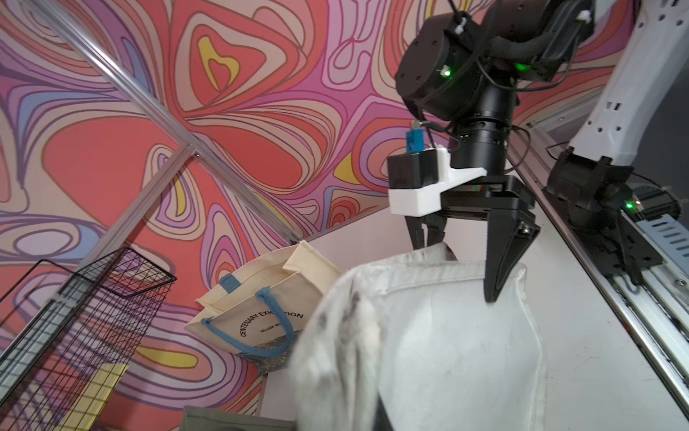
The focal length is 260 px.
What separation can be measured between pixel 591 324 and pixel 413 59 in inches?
17.49

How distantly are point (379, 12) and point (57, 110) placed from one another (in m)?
0.687

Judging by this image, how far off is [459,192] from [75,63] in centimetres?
84.5

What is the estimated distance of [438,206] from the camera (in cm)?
21.1

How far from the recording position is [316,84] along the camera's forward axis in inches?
24.66

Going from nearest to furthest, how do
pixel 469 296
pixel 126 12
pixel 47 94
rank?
pixel 469 296 < pixel 47 94 < pixel 126 12

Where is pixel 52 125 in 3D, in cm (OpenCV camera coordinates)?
(-58.3, -16.7, 50.0)

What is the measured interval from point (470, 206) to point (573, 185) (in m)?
0.282

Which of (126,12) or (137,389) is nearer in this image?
(137,389)

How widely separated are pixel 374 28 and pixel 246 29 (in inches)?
10.93

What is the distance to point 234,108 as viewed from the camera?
67.6cm

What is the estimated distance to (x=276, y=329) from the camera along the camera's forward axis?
574 millimetres

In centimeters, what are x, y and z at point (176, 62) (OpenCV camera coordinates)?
(-40.4, -34.2, 60.8)

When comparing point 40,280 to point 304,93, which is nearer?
point 40,280

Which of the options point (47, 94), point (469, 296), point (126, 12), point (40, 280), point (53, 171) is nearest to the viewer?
point (469, 296)

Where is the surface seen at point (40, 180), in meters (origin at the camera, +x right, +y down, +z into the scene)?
(-0.557, -0.060, 0.460)

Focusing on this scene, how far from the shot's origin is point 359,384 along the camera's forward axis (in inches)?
3.40

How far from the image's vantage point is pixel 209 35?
567 mm

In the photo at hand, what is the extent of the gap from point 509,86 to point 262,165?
68.0cm

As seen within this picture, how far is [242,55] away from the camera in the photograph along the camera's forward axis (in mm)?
591

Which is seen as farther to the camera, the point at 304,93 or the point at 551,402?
the point at 304,93

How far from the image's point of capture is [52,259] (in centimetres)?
44.0

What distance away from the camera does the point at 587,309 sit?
0.405 meters
